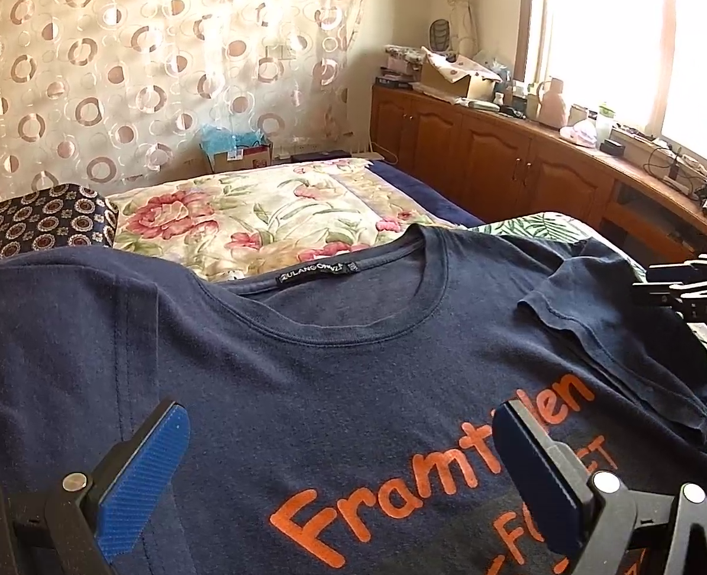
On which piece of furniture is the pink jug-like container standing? The pink container is standing on top of the wooden cabinet.
which one is more distant the point at <586, 370> or the point at <474, 188> The point at <474, 188>.
How far is the navy T-shirt at <289, 379> from me, looking through this camera? Roughly 182 mm.
In this image, is the curtain at <142, 52> over 820 mm away from the camera? True or false? True.
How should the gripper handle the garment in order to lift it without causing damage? The gripper should pinch the fabric gently at the shoulders and lift it slowly, so that the cloth is not stretched or torn.
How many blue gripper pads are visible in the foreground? Two blue gripper pads are visible in the foreground.
